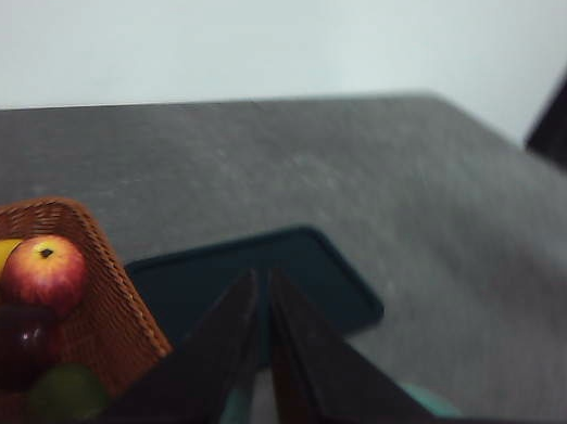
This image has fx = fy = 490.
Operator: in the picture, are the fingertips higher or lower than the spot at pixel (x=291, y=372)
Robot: In the picture, the fingertips appear higher than the spot at pixel (x=291, y=372).
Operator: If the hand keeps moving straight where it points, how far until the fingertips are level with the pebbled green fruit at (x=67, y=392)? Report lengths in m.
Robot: About 0.164 metres.
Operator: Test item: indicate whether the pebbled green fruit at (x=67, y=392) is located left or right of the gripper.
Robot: That's left.
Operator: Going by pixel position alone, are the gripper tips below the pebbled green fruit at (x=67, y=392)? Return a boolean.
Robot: False.
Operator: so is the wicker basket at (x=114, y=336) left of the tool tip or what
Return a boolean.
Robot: true
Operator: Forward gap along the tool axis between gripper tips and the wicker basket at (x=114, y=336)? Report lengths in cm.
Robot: Estimated 26.4 centimetres.
